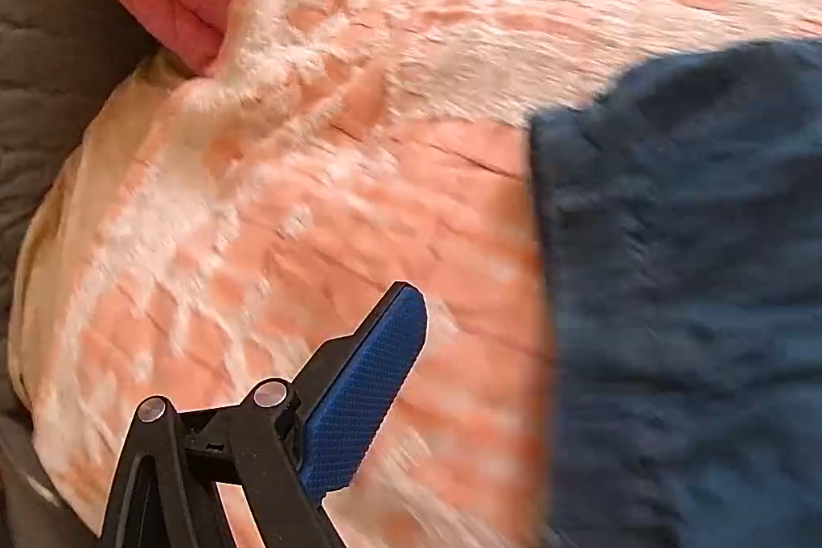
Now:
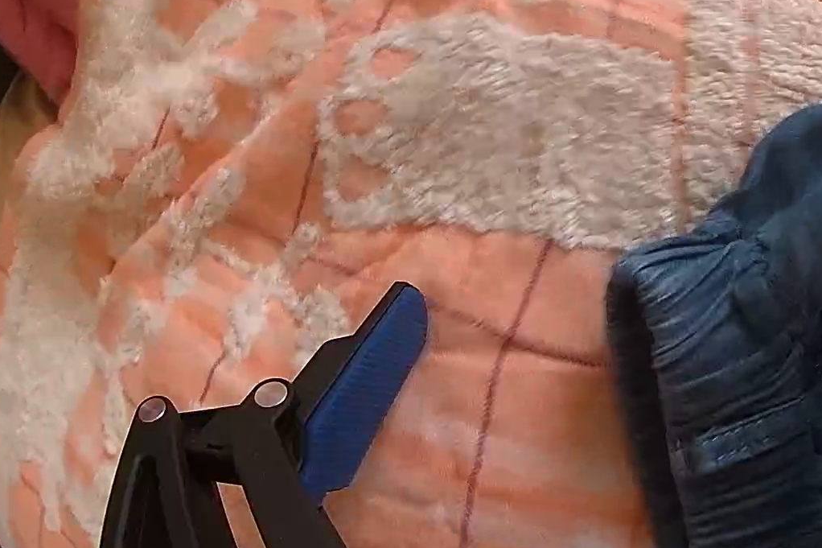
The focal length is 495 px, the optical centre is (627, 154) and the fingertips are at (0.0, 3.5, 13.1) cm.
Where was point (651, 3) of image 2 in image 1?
[576, 14]
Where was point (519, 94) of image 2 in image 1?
[496, 57]
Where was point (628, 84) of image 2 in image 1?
[555, 53]
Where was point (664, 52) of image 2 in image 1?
[578, 38]
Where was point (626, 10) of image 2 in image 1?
[560, 18]
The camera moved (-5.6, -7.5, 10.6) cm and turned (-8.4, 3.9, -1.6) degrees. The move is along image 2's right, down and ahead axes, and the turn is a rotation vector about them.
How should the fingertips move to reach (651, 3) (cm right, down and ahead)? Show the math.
Same point in image 1: (576, 14)
Lens distortion: small
Without the rotation = (576, 14) rotated by (8.4, -3.9, 1.6) degrees = (543, -72)
Parallax in x = 543 - 651 = -108 px
Pixels from centre = 543 - 627 = -84 px
Depth = (focal length × move right - pixels from centre × move ahead) / parallax = (495 × (-5.6) - (-84) × 10.6) / (-108) = (-2772 - (-890.4)) / (-108) = -1881.6 / (-108) = 17.4 cm
Right of the camera ≈ 0.9 cm
Down from the camera ≈ -5.5 cm
Offset = (right, down, depth) - fingertips = (0.9, -5.5, 17.4) - (0.0, 3.5, 13.1) = (0.9, -9.0, 4.3) cm
If I closed now, would that point be between the fingertips? no
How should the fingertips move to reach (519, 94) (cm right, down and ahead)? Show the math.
Same point in image 1: (496, 57)
Lens distortion: small
Without the rotation = (496, 57) rotated by (8.4, -3.9, 1.6) degrees = (457, -29)
Parallax in y = -29 - 94 = -123 px
Pixels from centre = -29 - 154 = -183 px
Depth = (focal length × move down - pixels from centre × move ahead) / parallax = (495 × (-7.5) - (-183) × 10.6) / (-123) = (-3712.5 - (-1939.8)) / (-123) = -1772.7 / (-123) = 14.4 cm
Right of the camera = (x - centre x) × depth / focal length = (519 - 627) × 14.4 / 495 = -3.1 cm
Down from the camera = (y - centre y) × depth / focal length = (94 - 154) × 14.4 / 495 = -1.7 cm
Offset = (right, down, depth) - fingertips = (-3.1, -1.7, 14.4) - (0.0, 3.5, 13.1) = (-3.1, -5.2, 1.3) cm
If I closed now, would that point be between the fingertips? no
